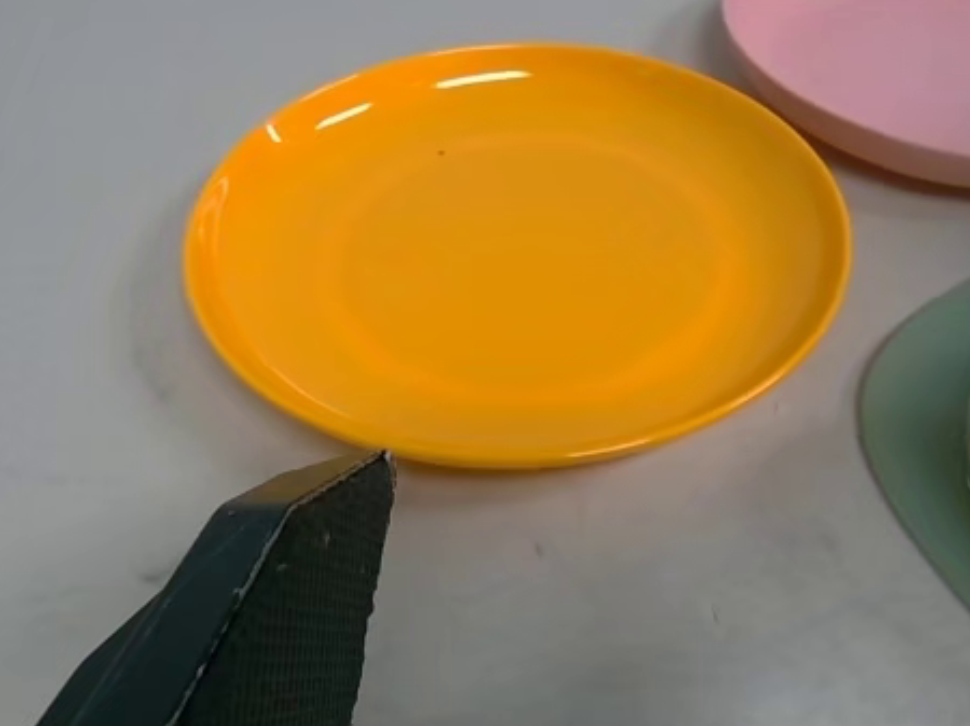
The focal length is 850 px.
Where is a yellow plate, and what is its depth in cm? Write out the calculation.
Position in the image: (501, 255)
Opposite edges: (186, 256), (850, 256)
Apparent size = 850 - 186 = 664 px
Physical size ≈ 19.1 cm
Distance from the camera = focal length · physical size / apparent size = 850 · 19.1 / 664 = 24.5 cm
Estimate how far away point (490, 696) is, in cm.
18.0
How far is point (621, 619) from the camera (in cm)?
19.2
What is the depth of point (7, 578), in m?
0.194
